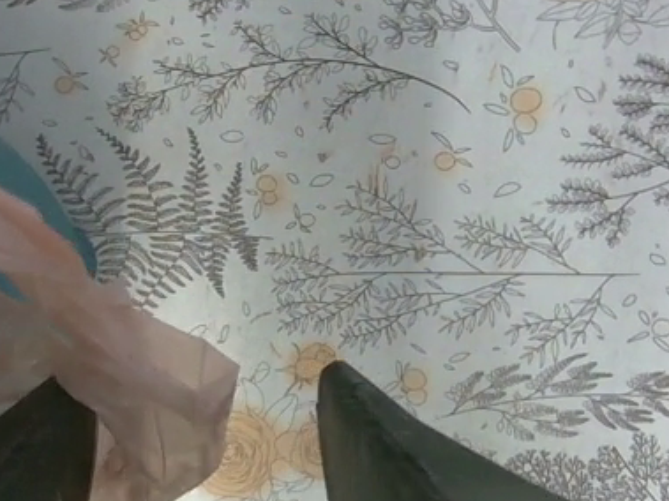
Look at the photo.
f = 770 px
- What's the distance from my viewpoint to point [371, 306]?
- 13.7 in
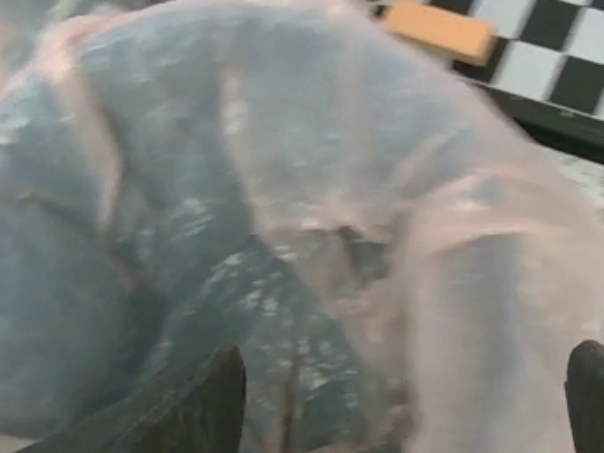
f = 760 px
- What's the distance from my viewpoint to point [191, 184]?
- 14.6 in
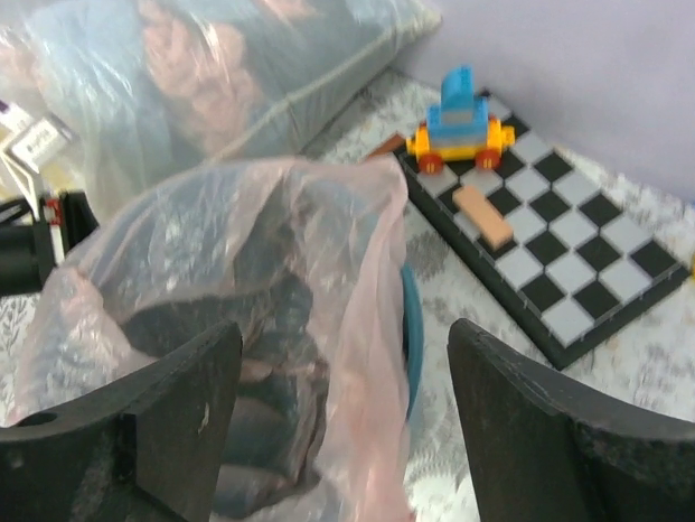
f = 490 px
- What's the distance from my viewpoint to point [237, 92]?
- 19.2 in
